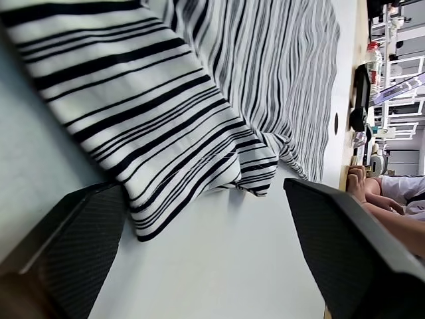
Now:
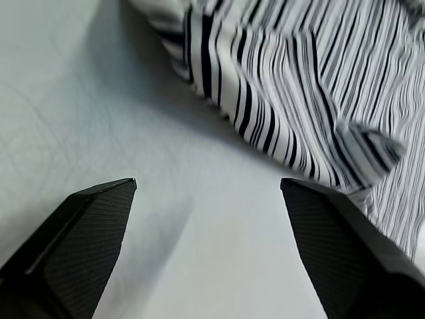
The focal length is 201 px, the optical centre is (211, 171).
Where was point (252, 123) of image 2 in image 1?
moved
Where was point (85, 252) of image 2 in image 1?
on the gripper
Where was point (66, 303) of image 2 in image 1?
on the gripper
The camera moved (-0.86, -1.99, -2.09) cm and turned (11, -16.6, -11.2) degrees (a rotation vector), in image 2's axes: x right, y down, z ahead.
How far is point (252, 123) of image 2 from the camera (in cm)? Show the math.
In image 1: it moved, so can't triangulate
Depth ≈ 13.7 cm
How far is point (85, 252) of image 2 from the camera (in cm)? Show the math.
In image 1: it moves with the camera, so can't triangulate
Depth ≈ 6.4 cm
